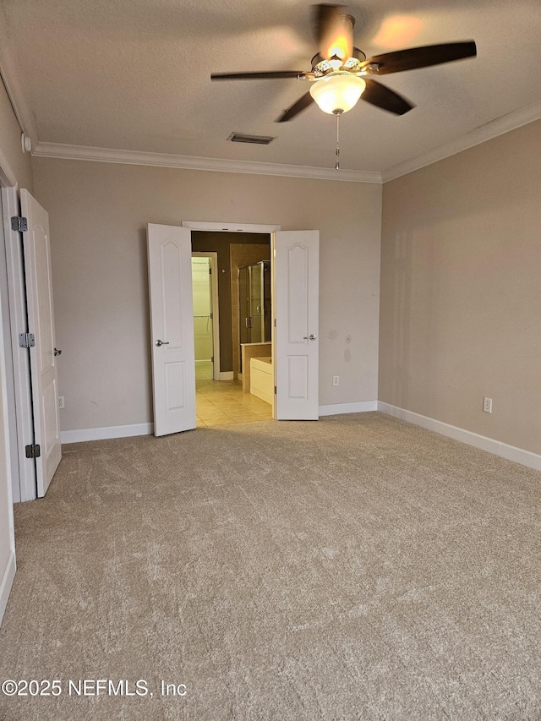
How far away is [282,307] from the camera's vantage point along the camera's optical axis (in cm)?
504

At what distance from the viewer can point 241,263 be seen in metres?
7.57

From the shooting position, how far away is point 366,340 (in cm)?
554

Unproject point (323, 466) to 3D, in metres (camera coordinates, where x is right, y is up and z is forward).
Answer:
(0.42, -0.84, 3.73)

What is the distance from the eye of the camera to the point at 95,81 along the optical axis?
2971 millimetres

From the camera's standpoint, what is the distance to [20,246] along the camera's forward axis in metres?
3.04

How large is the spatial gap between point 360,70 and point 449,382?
2977 mm

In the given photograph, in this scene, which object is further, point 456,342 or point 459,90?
point 456,342

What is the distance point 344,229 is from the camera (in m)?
5.30

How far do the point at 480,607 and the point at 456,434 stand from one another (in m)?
2.57

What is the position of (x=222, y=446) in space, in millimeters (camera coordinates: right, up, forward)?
(-432, -781, 4266)

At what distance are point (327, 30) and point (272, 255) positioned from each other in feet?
9.16

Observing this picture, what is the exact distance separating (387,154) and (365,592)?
395 centimetres

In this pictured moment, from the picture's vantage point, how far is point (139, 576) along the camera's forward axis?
2250mm

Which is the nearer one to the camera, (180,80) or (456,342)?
(180,80)

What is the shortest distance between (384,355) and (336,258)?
125 cm

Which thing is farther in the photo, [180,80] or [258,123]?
[258,123]

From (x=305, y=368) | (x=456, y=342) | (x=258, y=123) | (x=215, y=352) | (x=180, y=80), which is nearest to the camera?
(x=180, y=80)

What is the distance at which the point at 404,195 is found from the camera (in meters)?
5.01

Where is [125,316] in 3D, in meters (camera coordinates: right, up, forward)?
(-1.41, 0.43, 4.57)

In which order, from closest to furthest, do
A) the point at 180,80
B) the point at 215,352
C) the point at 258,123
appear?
the point at 180,80
the point at 258,123
the point at 215,352

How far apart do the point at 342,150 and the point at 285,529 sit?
344 cm

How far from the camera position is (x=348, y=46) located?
236cm
